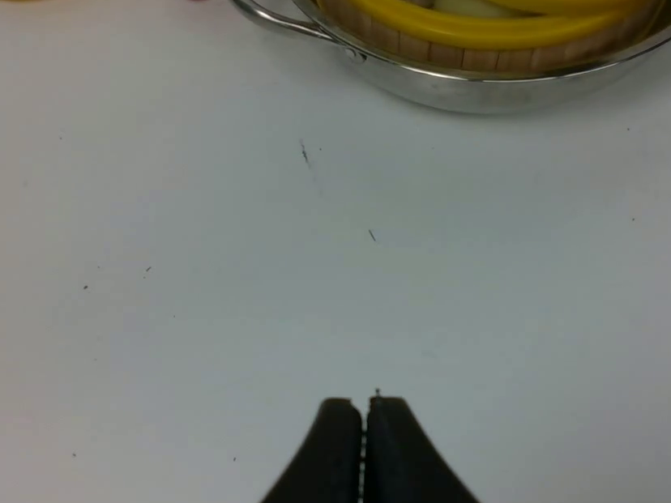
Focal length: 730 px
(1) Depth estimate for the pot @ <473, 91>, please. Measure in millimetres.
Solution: 374mm
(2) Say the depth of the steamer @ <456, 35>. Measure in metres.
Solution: 0.367m
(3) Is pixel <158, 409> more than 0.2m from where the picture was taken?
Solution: Yes
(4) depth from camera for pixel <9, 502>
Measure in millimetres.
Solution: 344mm
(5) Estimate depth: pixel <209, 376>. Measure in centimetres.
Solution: 36.7cm
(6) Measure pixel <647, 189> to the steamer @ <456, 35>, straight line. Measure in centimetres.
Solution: 13.9cm
